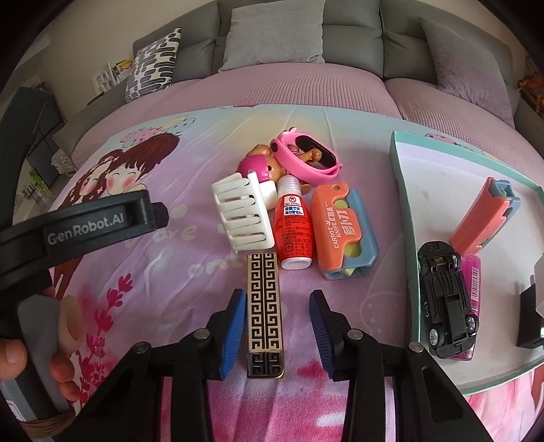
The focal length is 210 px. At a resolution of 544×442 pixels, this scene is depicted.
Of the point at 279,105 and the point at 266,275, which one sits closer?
the point at 266,275

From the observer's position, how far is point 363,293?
4.89 inches

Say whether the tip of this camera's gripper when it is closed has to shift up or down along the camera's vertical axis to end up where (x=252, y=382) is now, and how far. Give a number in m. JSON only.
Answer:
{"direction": "down", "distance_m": 0.048}

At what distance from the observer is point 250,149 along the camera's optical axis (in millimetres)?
225

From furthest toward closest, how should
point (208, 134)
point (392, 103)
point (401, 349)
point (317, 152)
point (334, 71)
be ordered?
1. point (334, 71)
2. point (392, 103)
3. point (208, 134)
4. point (317, 152)
5. point (401, 349)

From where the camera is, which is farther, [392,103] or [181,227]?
[392,103]

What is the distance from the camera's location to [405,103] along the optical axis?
1.175 feet

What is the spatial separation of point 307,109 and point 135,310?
33.9 centimetres

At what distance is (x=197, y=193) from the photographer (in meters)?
0.197

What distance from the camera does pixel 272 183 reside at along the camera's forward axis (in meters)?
0.161

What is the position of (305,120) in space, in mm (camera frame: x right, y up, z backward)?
(40, 163, -251)

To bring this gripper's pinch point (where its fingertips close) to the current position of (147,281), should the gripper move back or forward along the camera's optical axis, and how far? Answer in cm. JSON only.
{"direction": "forward", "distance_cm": 2.0}

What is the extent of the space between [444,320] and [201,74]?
121.0 centimetres

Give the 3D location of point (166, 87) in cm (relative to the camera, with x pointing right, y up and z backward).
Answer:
(-53.3, 74.8, -71.6)

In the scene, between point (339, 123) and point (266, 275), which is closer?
point (266, 275)

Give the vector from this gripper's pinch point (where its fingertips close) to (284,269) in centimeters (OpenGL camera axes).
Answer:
(0.5, 1.7, -1.3)

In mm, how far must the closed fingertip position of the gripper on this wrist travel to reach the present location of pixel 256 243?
38

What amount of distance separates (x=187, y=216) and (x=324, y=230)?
0.412 feet

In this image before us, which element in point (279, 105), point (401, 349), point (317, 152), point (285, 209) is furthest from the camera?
point (279, 105)

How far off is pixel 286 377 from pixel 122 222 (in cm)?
11.6

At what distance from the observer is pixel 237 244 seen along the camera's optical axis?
14.1 cm

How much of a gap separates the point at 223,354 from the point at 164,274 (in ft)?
0.356

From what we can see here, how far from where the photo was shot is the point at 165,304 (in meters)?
0.137

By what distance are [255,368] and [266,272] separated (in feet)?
0.193

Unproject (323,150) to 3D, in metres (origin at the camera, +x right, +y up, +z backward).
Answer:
(0.045, 0.084, -0.178)

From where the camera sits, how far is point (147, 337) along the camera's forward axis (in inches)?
4.83

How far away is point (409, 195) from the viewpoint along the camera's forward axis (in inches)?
6.24
